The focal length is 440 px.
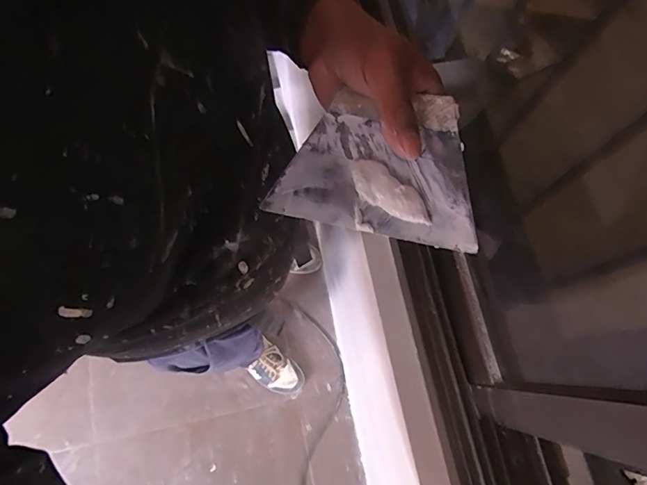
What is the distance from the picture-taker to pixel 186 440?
1.369 m

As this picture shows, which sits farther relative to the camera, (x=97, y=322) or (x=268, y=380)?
(x=268, y=380)

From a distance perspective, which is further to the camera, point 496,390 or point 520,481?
point 520,481

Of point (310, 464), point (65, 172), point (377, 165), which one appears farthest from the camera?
point (310, 464)

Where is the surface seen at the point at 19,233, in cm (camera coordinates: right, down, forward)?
(-13.0, -0.4, 18.6)

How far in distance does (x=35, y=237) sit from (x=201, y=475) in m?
1.371

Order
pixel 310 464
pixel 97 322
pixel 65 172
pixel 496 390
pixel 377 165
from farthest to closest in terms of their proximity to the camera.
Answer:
pixel 310 464, pixel 496 390, pixel 377 165, pixel 97 322, pixel 65 172

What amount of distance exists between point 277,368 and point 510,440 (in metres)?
1.002

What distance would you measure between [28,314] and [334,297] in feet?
4.208

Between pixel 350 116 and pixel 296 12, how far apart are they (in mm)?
93

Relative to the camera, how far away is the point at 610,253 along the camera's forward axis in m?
0.480

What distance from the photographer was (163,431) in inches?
54.79

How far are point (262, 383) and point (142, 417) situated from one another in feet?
1.370

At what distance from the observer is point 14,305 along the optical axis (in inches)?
7.79

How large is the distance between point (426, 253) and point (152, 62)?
1.066 feet

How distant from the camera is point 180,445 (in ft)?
4.480

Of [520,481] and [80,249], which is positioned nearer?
[80,249]

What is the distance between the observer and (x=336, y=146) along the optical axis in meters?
0.305

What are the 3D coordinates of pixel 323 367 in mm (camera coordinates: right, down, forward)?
(1, 403, 1411)

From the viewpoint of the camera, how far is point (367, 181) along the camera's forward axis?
0.288 meters

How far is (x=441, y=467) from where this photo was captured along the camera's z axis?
0.462 meters

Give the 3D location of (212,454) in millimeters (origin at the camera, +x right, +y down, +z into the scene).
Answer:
(-344, 659, 1355)

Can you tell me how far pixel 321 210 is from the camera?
11.71 inches
